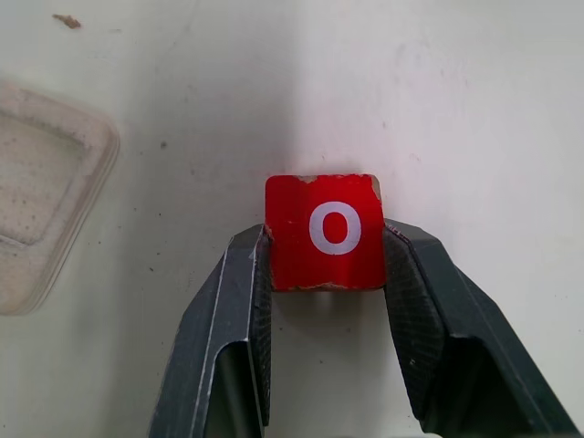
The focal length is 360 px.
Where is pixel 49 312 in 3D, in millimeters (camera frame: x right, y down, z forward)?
(-67, 26, 100)

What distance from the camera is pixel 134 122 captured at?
4.39 inches

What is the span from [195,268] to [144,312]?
0.061ft

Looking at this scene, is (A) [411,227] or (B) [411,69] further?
(B) [411,69]

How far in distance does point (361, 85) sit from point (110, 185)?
84 mm

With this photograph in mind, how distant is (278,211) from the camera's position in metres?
0.10

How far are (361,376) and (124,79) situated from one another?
0.376 ft

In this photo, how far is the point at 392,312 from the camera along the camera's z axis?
8.6 centimetres

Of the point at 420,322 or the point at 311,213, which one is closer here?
the point at 420,322

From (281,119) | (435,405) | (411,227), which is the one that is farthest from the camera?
(281,119)

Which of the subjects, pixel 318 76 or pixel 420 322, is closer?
pixel 420 322

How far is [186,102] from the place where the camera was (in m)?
0.11

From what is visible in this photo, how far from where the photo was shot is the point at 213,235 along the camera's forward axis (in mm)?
106

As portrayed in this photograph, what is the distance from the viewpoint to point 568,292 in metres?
0.10

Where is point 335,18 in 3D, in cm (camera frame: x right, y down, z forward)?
(1.6, -6.7, 11.9)

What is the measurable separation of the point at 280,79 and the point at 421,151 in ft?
0.16

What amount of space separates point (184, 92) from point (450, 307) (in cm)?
9.8

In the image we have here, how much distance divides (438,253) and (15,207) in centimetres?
11.6

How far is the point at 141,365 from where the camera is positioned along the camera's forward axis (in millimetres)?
98

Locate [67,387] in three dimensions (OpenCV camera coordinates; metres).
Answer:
(-0.060, 0.046, 0.097)

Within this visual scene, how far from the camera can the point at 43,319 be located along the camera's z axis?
10.0cm

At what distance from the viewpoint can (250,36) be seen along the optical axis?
118mm

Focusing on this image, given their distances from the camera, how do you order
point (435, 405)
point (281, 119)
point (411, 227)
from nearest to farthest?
point (435, 405) < point (411, 227) < point (281, 119)
